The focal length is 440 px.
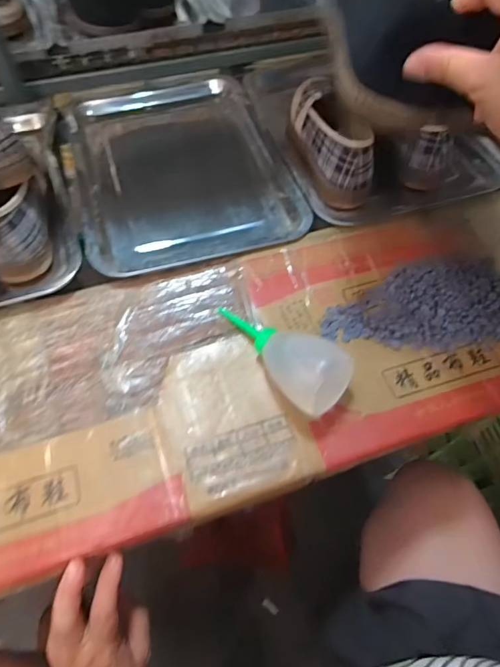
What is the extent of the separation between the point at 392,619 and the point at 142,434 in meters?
0.355

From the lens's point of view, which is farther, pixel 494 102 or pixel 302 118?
pixel 302 118

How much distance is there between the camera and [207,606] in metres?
0.887

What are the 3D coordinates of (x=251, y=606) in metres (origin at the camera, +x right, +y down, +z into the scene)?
(0.003, 0.556, 0.893)

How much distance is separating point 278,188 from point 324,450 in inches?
13.56

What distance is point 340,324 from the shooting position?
0.458m

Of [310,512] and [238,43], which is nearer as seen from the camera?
[238,43]

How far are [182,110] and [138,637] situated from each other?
26.60 inches

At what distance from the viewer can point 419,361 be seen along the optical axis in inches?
17.45

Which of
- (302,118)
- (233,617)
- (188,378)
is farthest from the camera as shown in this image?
(233,617)

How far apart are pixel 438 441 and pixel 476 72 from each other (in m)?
0.739

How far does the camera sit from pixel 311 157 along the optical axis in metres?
0.560

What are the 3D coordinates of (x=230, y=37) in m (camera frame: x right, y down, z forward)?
(-0.036, -0.537, 0.787)

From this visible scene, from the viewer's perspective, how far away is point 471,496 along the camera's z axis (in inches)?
21.38

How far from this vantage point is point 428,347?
0.449 meters

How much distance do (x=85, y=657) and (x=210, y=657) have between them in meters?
0.630

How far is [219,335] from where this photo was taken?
17.73 inches

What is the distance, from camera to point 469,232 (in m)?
0.531

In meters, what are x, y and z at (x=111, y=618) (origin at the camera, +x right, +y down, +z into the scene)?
(-0.114, 0.233, 0.358)

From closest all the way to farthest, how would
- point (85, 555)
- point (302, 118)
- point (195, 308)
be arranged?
1. point (85, 555)
2. point (195, 308)
3. point (302, 118)

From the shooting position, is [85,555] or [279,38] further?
[279,38]

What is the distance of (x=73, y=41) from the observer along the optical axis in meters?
0.749

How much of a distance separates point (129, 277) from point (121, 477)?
21.2 centimetres
